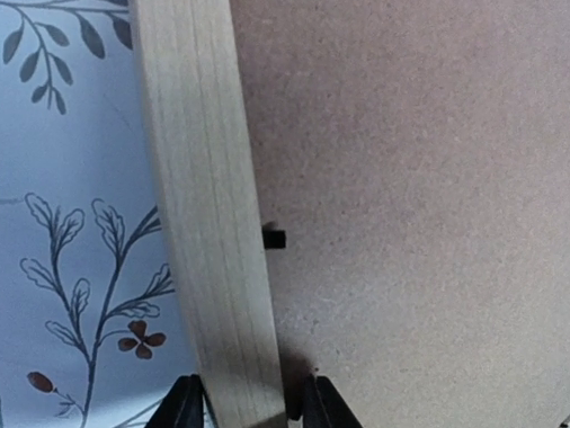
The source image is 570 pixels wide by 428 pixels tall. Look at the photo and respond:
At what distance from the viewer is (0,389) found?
0.263 ft

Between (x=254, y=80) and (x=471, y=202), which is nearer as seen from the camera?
(x=254, y=80)

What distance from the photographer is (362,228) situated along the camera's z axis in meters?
0.10

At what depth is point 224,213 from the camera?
0.247ft

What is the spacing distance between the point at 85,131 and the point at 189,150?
32 millimetres

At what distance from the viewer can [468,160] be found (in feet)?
0.38

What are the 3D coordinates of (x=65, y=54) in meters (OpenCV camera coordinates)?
(-0.052, -0.038, 0.075)

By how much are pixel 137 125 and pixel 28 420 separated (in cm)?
9.3

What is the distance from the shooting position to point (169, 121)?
2.68 inches

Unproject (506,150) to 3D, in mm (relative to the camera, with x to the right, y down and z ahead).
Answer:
(80, -22, 122)

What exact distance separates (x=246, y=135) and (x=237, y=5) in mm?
34

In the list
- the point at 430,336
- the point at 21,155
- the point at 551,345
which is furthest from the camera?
the point at 551,345

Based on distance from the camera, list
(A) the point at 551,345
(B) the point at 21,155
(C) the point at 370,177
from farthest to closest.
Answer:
(A) the point at 551,345 → (C) the point at 370,177 → (B) the point at 21,155

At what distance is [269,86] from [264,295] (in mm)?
48

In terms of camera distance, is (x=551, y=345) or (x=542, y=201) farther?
(x=551, y=345)

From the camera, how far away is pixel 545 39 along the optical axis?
12.6 cm

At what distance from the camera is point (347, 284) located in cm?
10.3

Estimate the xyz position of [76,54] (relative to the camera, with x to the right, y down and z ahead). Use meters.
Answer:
(-0.049, -0.038, 0.076)

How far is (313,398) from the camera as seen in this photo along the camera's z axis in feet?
0.28

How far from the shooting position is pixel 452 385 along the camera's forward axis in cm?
13.5

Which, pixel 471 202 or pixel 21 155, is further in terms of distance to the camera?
pixel 471 202
